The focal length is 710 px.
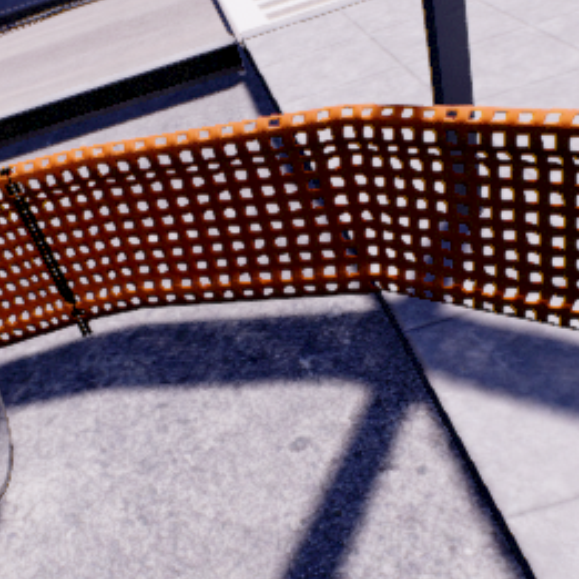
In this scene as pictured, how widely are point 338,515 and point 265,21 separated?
29.0 feet

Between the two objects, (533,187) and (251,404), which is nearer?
(533,187)

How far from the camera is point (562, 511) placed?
2.84m

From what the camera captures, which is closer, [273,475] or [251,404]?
[273,475]

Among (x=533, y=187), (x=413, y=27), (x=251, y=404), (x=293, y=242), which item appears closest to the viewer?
(x=533, y=187)

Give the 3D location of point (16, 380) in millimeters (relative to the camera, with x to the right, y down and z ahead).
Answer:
(-1819, 606, 4557)

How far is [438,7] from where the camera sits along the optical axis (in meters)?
3.87

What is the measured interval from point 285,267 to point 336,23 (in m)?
5.32

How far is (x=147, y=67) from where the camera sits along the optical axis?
9.03 meters

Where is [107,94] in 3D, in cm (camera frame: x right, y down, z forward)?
(-237, -250, 900)

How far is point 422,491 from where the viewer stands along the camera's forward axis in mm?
3217

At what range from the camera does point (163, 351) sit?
446 cm

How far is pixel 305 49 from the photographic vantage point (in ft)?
26.6

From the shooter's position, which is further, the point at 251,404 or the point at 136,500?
the point at 251,404

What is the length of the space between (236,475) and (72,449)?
3.43ft

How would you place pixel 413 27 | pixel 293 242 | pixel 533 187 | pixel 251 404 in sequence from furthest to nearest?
pixel 413 27, pixel 293 242, pixel 251 404, pixel 533 187

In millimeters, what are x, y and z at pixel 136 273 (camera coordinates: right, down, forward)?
(-1016, -97, 4572)

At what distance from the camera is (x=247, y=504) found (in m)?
3.35

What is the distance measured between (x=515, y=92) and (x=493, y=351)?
311 centimetres

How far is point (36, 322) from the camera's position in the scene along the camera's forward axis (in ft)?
15.2

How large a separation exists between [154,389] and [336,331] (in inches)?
44.8

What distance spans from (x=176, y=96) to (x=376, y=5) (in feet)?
9.05

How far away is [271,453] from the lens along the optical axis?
11.7ft
